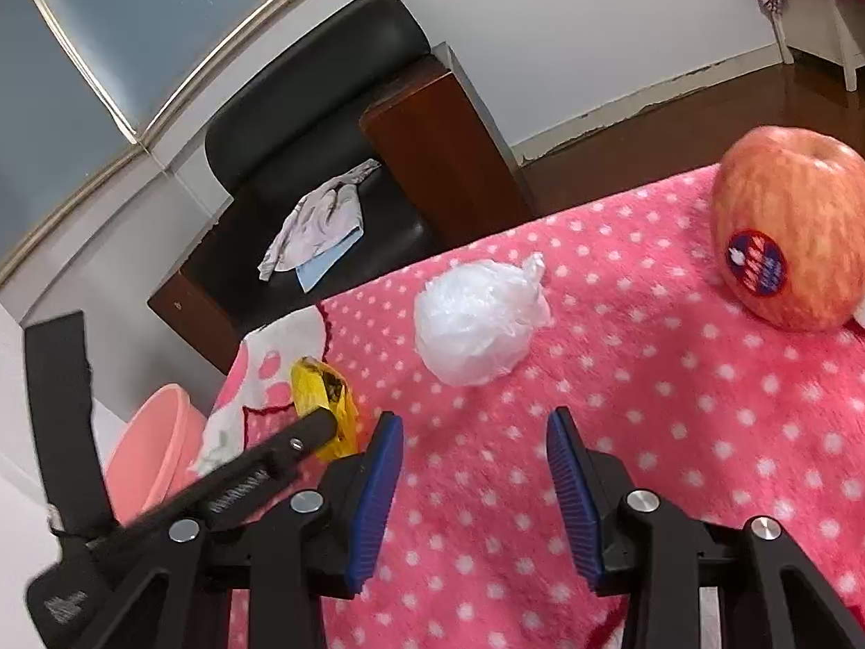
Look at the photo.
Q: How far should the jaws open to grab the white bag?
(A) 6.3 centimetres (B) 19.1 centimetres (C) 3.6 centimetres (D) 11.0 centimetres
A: (A)
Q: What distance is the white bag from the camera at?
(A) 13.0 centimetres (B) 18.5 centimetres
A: (B)
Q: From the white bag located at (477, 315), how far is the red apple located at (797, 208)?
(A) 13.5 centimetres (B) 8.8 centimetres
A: (A)
